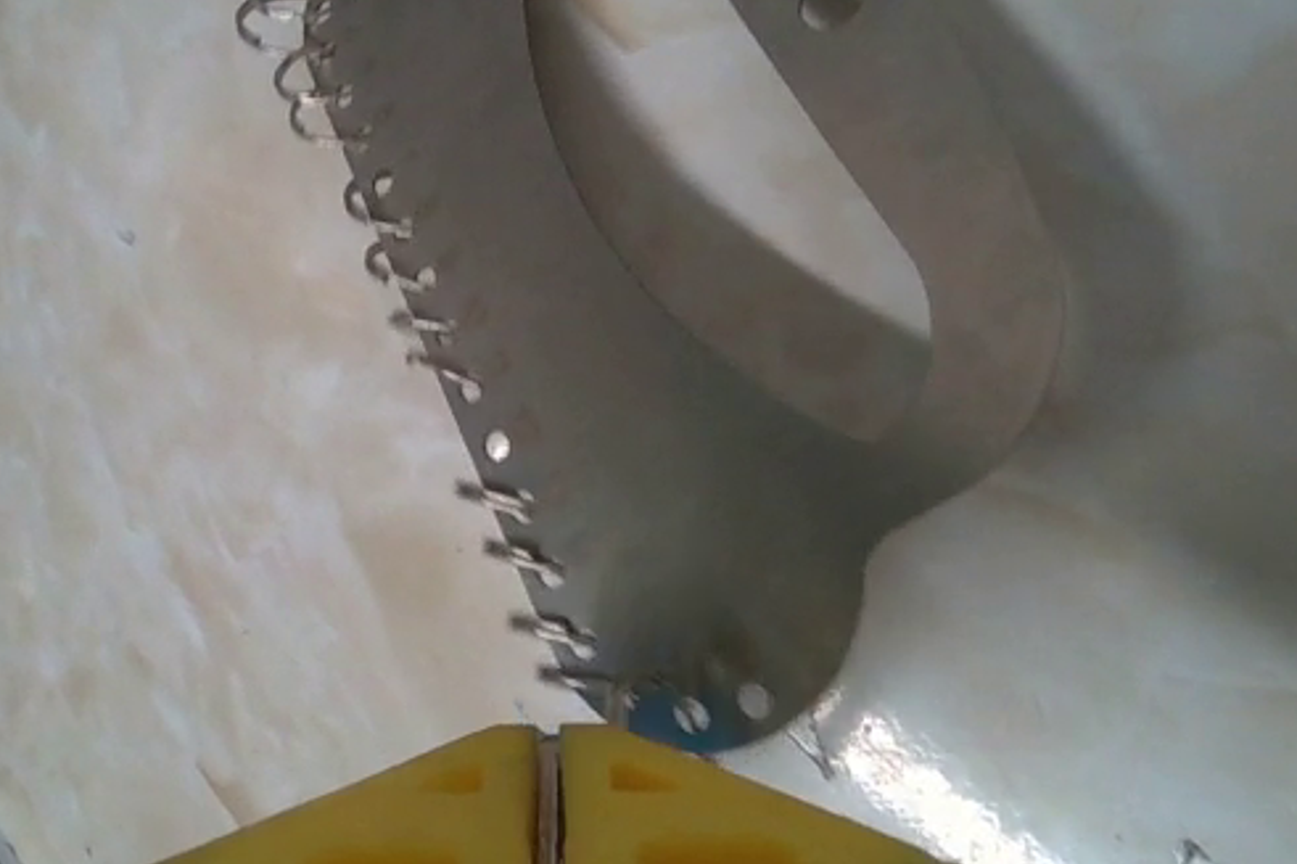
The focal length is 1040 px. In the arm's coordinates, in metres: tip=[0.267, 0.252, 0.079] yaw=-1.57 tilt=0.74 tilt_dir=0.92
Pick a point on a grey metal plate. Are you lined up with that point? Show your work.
Grey metal plate: at (711, 524)
Where the gripper would land if lowered vertically: (799, 635)
Gap right in the image: about -0.013 m
Gap up in the image: about 0.013 m
Image right, in the arm's axes = (cos(yaw), sin(yaw)) = (cos(-1.57), sin(-1.57)) = (0.001, -1.000)
Image up, in the arm's axes = (-sin(yaw), cos(yaw)) = (1.000, 0.001)
Move = gap right * image right + gap up * image up = -0.013 * (0.001, -1.000) + 0.013 * (1.000, 0.001) = (0.013, 0.013) m
Goal = tip + move = (0.267, 0.252) + (0.013, 0.013) = (0.280, 0.265) m
Length of the move = sqrt(0.013^2 + 0.013^2) = 0.018 m
Lined up (within 0.02 m)? 0.018 < 0.02, so yes
